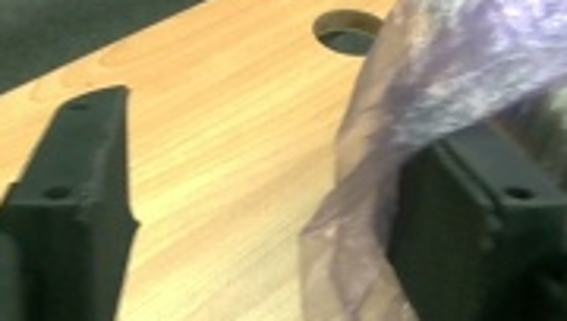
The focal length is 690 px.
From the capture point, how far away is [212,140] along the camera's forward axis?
360 mm

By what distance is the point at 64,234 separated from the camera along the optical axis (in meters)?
0.08

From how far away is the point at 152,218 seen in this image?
0.32m

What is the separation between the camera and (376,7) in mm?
461

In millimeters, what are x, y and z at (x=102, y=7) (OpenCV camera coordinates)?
(-420, -353, 1530)

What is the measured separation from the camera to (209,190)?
0.34 metres

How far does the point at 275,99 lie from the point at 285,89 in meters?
0.01

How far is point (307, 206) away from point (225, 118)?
2.88 inches

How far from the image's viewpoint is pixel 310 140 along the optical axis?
36.8 cm

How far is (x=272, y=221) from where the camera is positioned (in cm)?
32.6

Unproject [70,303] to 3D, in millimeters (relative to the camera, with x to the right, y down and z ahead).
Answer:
(-26, 17, 80)

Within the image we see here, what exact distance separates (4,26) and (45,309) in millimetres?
1524

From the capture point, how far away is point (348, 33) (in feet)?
1.49

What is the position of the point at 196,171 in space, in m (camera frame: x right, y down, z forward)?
(-0.045, 0.005, 0.343)

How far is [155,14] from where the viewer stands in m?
1.53

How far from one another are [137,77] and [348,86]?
0.12m
